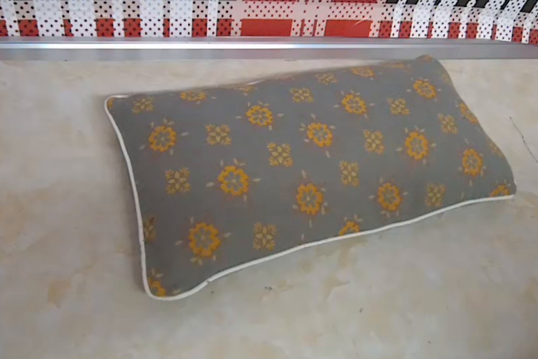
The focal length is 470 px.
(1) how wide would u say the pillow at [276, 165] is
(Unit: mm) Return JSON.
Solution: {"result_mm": 150}
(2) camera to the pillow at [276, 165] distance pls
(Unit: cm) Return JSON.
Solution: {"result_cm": 37.0}
